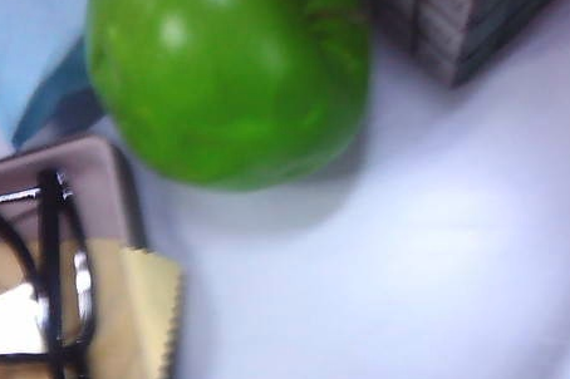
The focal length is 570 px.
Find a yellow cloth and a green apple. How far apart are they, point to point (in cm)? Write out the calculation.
Yellow cloth: at (145, 339), depth ≈ 18.6 cm
Green apple: at (232, 67), depth ≈ 13.0 cm
Offset in the image plane ≈ 7.7 cm
Depth offset = 18.6 − 13.0 = 5.6 cm
Total distance = √(offset in the image plane² + depth offset²) = √(7.7² + 5.6²) = 9.5 cm
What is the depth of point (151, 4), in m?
0.132
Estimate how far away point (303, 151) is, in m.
0.150
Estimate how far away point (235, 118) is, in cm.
13.7
